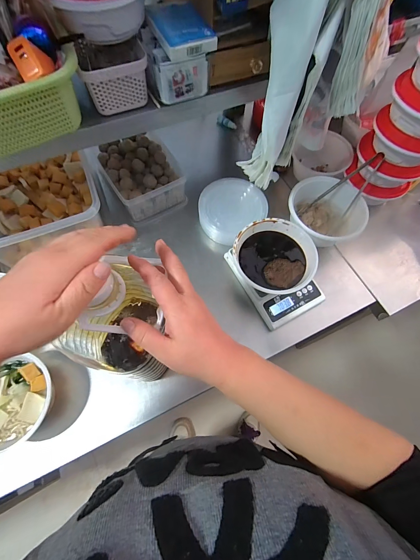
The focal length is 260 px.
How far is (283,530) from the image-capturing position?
0.187 metres

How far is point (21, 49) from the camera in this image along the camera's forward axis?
13.05 inches

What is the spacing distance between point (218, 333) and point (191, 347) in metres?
0.033

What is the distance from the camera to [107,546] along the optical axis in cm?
18.3

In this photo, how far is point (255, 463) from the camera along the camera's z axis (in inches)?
9.71

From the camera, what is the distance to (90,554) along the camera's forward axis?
178mm

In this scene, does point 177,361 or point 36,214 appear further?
point 36,214

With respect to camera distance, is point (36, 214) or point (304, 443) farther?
point (36, 214)

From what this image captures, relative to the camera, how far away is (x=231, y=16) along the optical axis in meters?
0.440

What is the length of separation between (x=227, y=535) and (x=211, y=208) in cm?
60.3

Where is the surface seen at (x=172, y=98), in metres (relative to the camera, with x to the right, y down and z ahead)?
(-0.066, -0.315, 0.454)

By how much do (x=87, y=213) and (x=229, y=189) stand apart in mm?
354

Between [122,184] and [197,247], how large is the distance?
0.244 meters

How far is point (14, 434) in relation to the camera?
17.99 inches

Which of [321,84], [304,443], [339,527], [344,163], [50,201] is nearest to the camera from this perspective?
[339,527]

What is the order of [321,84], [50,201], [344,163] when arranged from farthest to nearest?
[344,163]
[50,201]
[321,84]

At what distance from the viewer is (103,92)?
0.418m

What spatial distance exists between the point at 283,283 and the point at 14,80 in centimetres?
51.8

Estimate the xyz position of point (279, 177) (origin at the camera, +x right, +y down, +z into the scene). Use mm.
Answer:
(212, -312, 799)

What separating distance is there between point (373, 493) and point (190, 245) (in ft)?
1.827

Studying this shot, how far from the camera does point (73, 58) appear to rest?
0.364 meters

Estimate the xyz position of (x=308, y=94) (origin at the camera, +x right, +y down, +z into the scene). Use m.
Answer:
(0.170, -0.321, 0.454)

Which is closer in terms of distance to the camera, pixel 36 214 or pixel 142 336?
pixel 142 336
